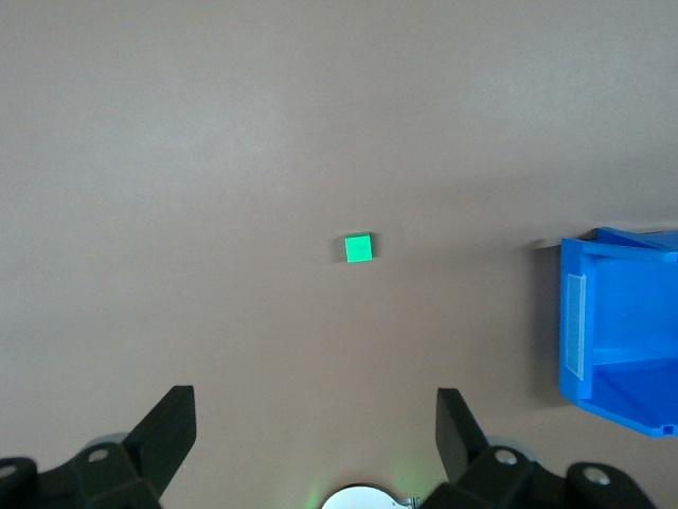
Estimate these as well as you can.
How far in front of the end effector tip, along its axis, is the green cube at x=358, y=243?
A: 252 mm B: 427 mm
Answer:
B
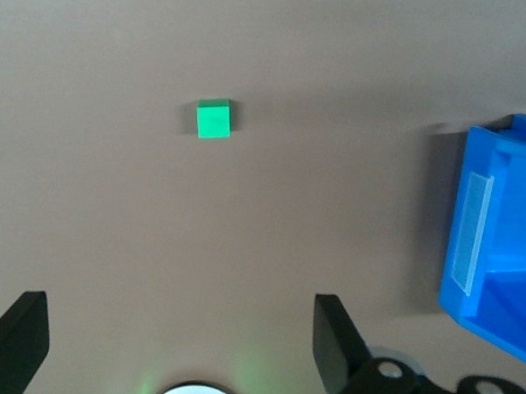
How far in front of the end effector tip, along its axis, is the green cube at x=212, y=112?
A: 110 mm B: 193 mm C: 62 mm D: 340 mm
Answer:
D
